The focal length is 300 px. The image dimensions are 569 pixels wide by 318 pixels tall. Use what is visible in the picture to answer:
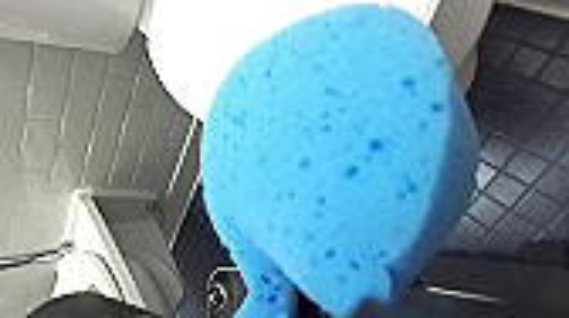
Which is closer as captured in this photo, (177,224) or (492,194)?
(492,194)

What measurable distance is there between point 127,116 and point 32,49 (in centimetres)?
28.4

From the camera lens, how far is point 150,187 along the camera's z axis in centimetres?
112.7

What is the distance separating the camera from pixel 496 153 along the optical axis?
548 millimetres

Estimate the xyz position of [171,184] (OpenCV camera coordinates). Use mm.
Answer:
(-417, 90, 1169)

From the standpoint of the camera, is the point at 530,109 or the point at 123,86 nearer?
the point at 530,109

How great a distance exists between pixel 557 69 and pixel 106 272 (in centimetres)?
109.8

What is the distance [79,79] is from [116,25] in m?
0.282

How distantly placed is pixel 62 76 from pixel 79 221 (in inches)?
18.11

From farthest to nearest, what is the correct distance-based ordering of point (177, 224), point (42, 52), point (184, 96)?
1. point (177, 224)
2. point (42, 52)
3. point (184, 96)

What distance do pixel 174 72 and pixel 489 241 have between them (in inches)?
25.77

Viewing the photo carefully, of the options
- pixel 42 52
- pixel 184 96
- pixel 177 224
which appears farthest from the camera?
pixel 177 224

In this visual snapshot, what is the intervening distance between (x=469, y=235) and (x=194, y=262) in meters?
0.990

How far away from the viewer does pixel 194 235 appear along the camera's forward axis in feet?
3.986

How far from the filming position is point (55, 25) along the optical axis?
540mm

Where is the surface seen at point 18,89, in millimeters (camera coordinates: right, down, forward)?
(-626, -175, 712)

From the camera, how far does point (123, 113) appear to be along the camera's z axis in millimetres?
904

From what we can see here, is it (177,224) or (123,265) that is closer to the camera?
(123,265)

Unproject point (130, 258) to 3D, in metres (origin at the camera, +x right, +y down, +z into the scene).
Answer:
(-0.492, 0.328, 0.992)

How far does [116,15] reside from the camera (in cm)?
57.9

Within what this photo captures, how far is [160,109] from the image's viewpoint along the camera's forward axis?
0.976 m

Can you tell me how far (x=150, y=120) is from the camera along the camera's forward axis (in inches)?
38.33

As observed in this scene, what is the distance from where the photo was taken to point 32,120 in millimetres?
764
